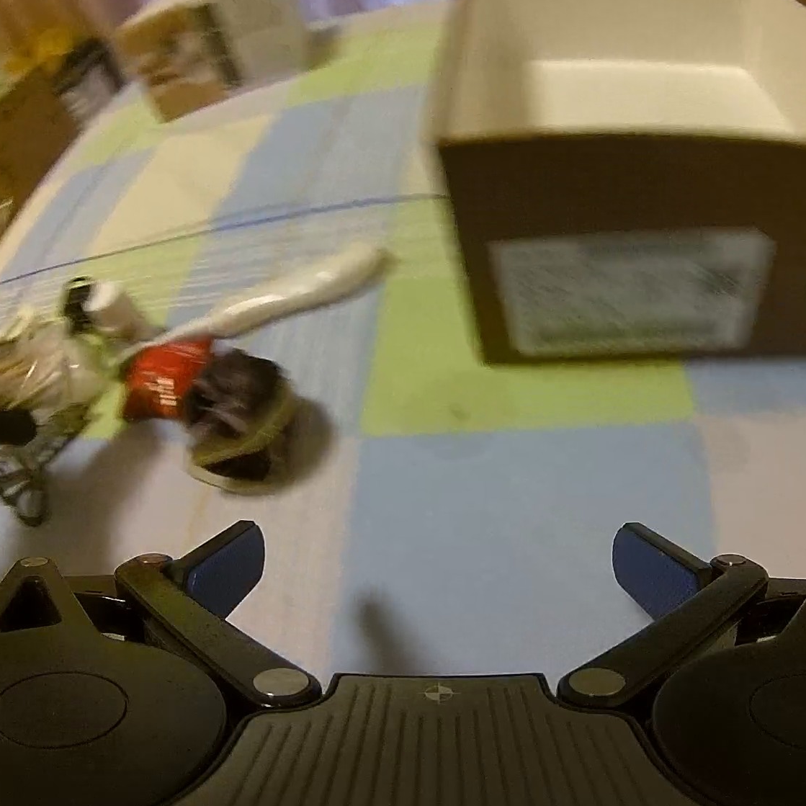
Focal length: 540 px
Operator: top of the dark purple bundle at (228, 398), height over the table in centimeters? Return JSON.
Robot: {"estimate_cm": 3.9}
